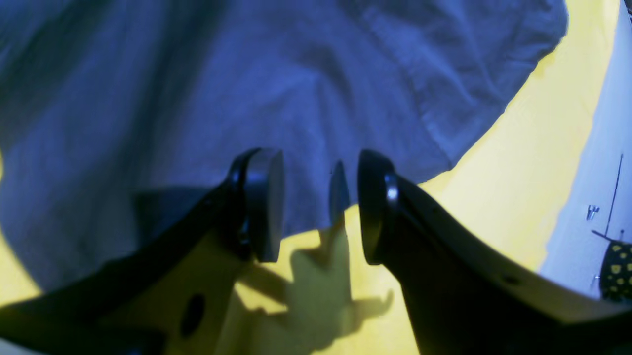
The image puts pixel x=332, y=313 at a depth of 15 cm.
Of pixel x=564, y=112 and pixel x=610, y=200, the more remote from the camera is pixel x=610, y=200.
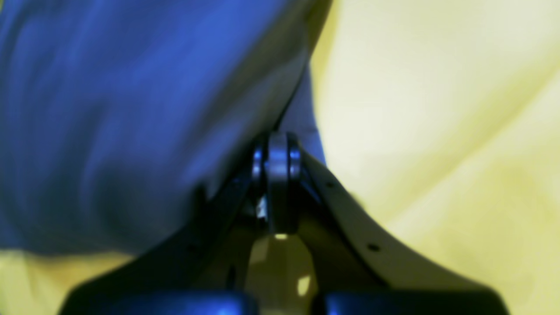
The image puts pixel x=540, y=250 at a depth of 10 cm.
